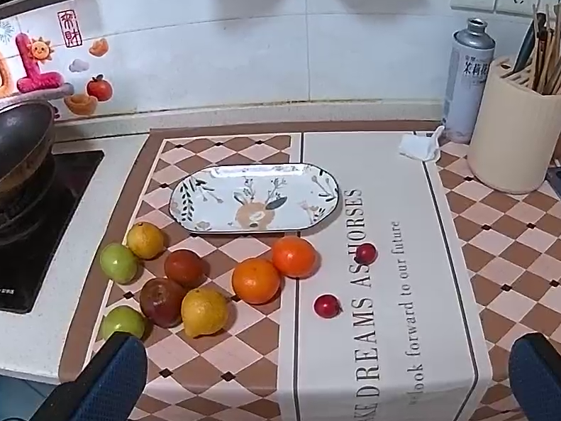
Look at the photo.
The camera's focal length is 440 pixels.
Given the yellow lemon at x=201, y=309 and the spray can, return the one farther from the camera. The spray can is the more distant one.
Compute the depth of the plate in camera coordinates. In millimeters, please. Around 720 millimeters.
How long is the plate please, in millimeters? Roughly 279 millimeters.
